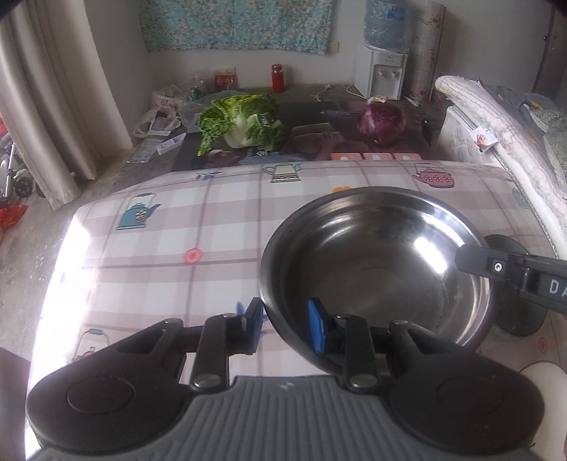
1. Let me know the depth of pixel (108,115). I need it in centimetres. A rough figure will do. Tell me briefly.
About 110 cm.
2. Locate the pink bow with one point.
I can't find the pink bow in this picture.
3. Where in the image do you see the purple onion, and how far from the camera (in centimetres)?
(381,119), 42 cm
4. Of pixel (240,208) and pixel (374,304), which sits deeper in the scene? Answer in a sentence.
Pixel (240,208) is the farther one.
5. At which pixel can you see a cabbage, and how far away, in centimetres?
(241,121), 43 cm
